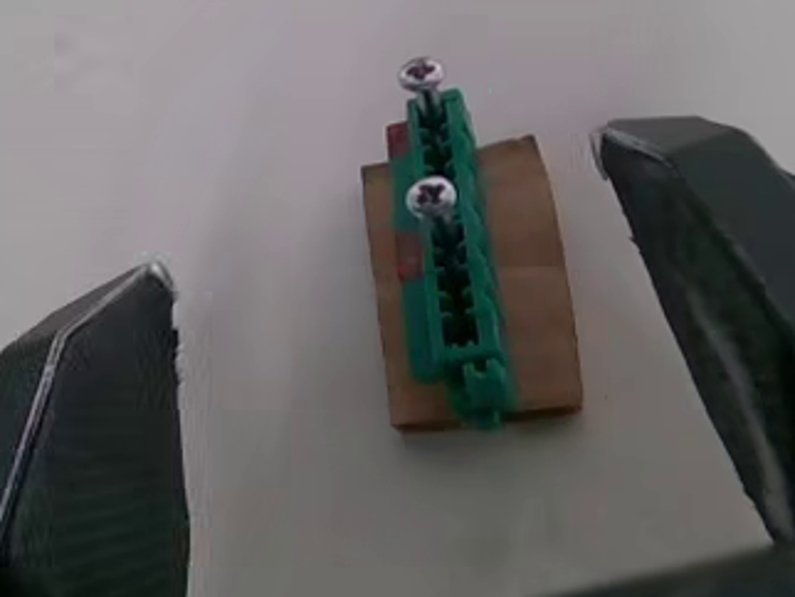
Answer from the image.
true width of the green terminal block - 1 centimetre
